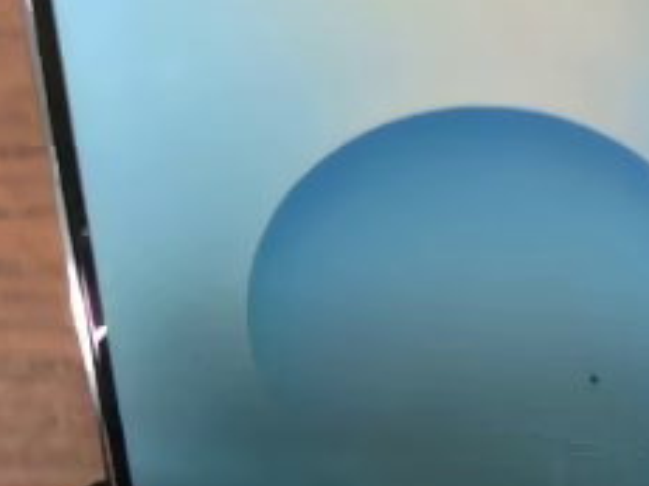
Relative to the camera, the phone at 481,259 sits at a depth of 75 millimeters.
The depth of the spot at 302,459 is 87 millimeters.
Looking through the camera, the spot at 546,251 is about 74 millimeters away.
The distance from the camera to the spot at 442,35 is 67 millimeters.
